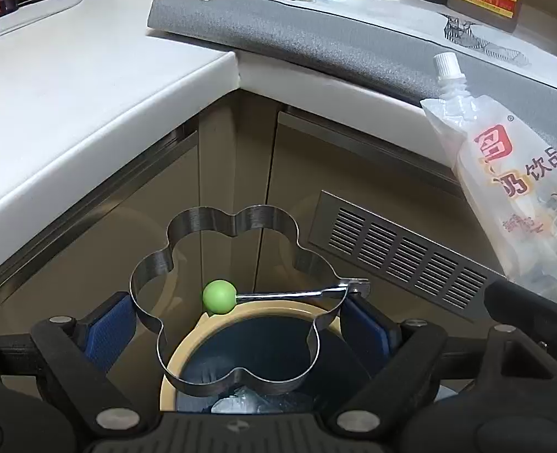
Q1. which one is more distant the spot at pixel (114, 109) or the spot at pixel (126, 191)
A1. spot at pixel (126, 191)

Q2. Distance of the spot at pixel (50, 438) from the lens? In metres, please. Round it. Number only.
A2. 0.05

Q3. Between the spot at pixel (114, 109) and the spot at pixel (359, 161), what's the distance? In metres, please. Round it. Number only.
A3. 0.24

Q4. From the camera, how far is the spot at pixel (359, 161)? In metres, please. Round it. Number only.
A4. 0.40

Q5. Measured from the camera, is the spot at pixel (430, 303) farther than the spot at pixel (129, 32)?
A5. yes

